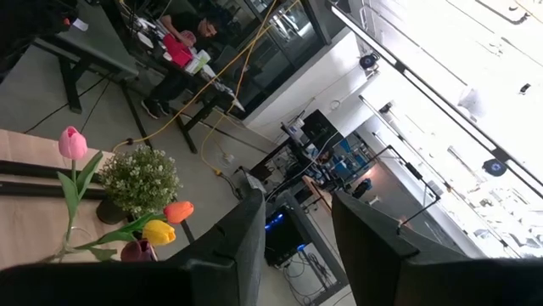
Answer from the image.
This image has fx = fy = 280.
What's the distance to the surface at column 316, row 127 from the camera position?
around 351.2 centimeters
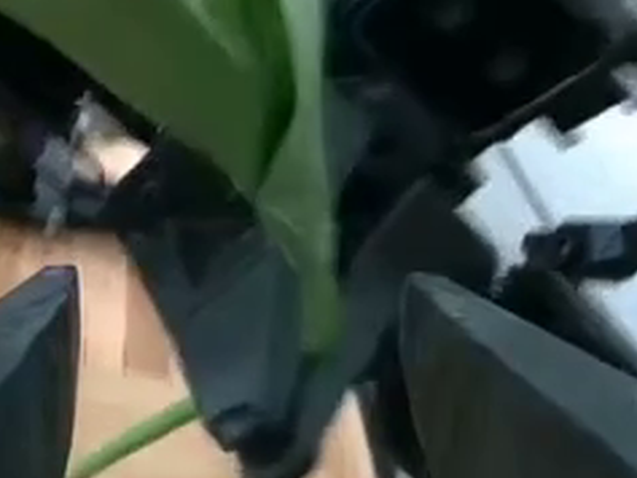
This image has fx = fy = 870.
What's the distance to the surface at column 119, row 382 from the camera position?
around 53.9 centimeters
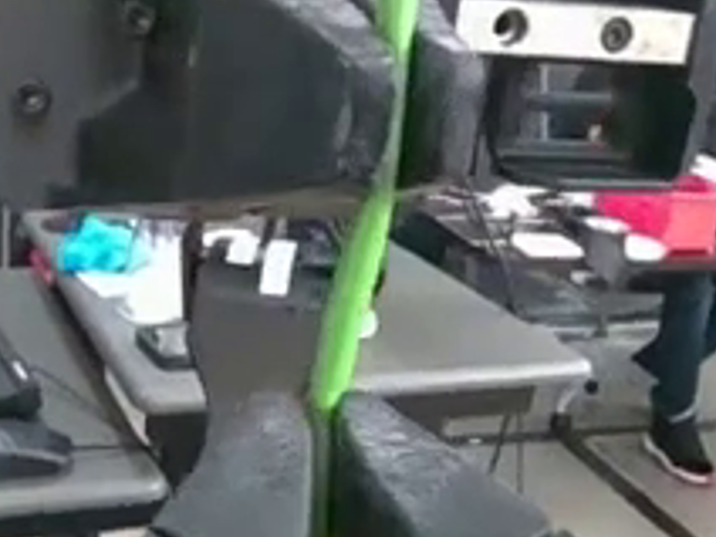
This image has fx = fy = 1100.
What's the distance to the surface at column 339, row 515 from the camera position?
around 9.5 centimeters
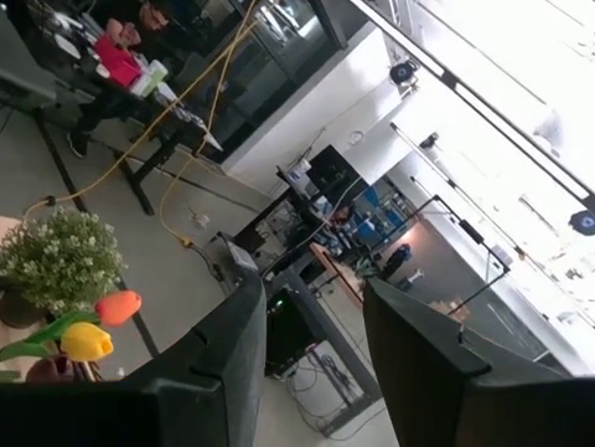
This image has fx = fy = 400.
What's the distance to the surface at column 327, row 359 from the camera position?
around 317.2 centimeters
